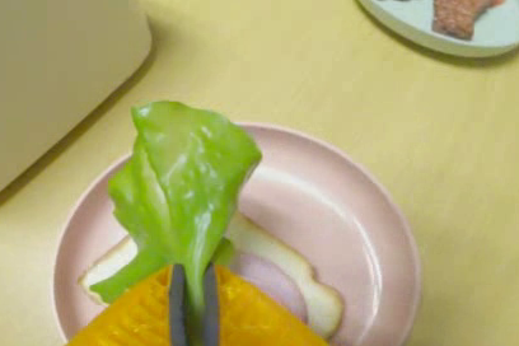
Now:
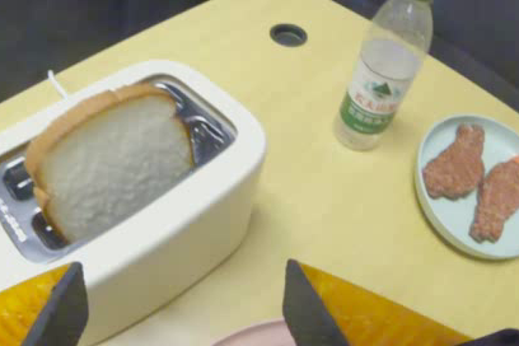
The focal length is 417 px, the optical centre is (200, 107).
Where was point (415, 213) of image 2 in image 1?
[359, 16]
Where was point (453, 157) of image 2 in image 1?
out of view
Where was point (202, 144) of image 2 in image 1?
out of view
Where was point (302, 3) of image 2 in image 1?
out of view
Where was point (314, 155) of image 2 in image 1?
out of view
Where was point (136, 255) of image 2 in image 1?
out of view
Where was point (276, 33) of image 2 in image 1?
out of view
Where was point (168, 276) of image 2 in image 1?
[31, 67]
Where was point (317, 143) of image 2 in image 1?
out of view
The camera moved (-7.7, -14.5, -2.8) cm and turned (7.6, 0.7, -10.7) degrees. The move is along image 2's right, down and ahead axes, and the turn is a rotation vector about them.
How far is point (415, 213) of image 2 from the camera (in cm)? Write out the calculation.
In image 1: (359, 16)
Lens distortion: too large to triangulate
Estimated depth ~ 38.4 cm
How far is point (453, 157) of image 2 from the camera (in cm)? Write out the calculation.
In image 1: out of view, so can't triangulate
Estimated depth ~ 40.8 cm
